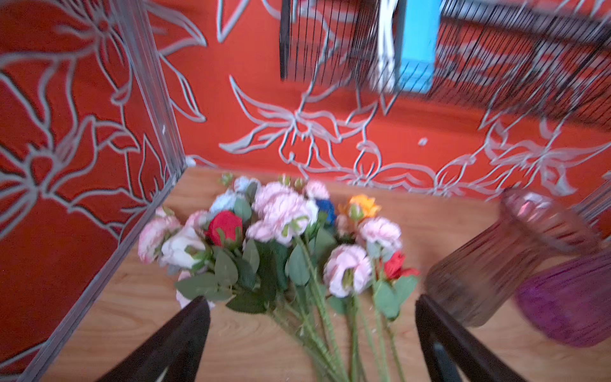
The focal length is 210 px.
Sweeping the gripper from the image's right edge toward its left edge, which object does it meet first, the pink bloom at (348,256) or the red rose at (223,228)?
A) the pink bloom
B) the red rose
A)
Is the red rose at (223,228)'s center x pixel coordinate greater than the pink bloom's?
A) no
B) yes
A)
